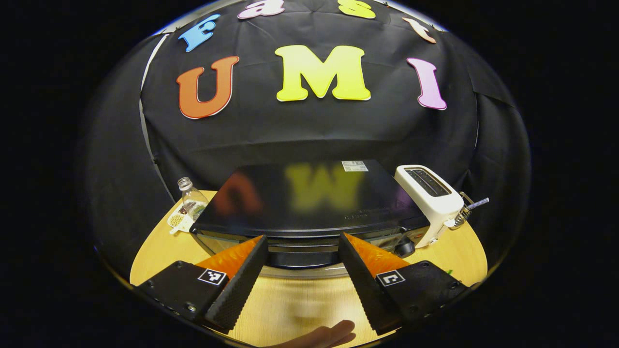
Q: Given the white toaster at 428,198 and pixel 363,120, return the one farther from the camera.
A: Pixel 363,120 is more distant.
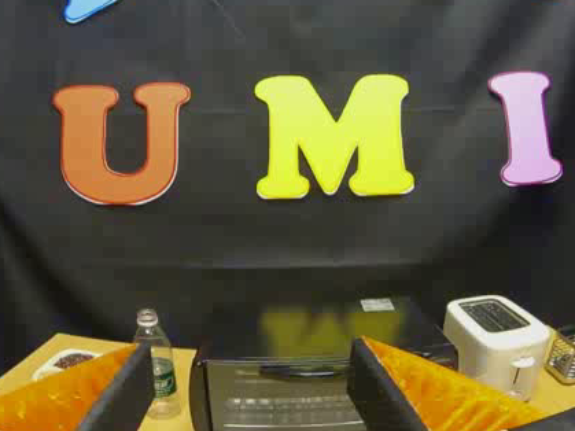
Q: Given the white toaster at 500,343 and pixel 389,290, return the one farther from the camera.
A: Pixel 389,290 is more distant.
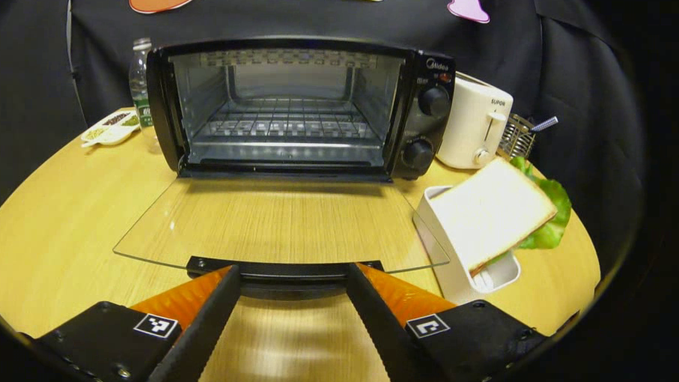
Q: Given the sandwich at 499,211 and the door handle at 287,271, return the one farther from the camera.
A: The sandwich is more distant.
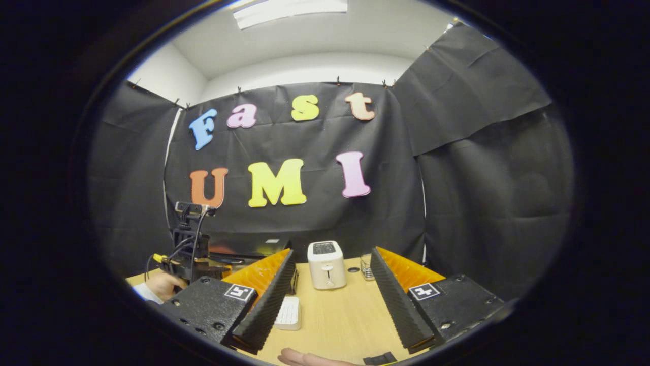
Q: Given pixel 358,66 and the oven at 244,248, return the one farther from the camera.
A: Pixel 358,66 is more distant.
